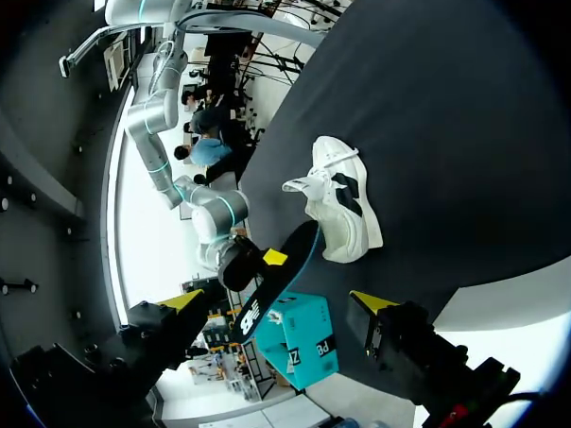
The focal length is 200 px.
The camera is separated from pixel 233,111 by 310.6 cm.
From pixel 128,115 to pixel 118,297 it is 301.3 cm.
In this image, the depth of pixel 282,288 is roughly 29.1 cm.
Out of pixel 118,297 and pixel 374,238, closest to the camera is pixel 374,238.
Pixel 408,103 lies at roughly 27.0 cm from the camera.
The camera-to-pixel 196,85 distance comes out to 372.1 cm.
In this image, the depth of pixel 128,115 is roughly 41.4 cm.
